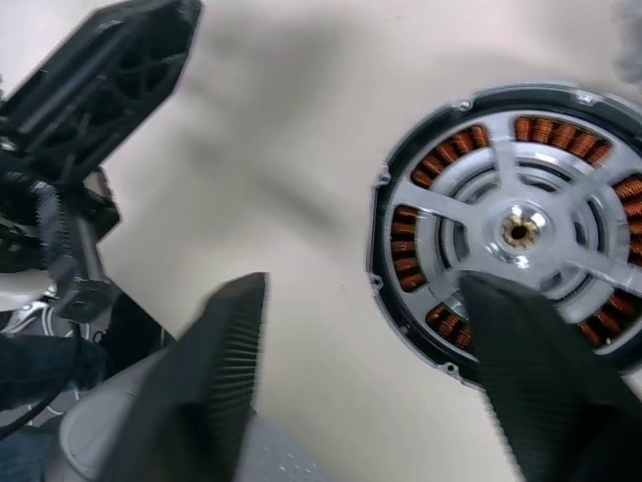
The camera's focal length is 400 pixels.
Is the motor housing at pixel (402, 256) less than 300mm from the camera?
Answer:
Yes
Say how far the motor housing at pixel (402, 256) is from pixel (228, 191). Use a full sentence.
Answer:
Taking depth into account, the motor housing at pixel (402, 256) and pixel (228, 191) are 104mm apart.
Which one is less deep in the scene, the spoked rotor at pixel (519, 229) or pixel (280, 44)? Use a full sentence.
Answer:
When the spoked rotor at pixel (519, 229) and pixel (280, 44) are compared by distance to the camera, the closer is the spoked rotor at pixel (519, 229).
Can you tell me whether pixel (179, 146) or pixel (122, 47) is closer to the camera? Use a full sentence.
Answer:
Between pixel (179, 146) and pixel (122, 47), the one more in the foreground is pixel (122, 47).
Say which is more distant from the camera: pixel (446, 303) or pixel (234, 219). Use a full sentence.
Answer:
Of pixel (446, 303) and pixel (234, 219), the more distant from the viewpoint is pixel (234, 219).
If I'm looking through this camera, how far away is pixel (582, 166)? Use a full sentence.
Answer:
Pixel (582, 166) lies at roughly 110mm from the camera.
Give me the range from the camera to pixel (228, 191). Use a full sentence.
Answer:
Pixel (228, 191) has a depth from the camera of 199mm.
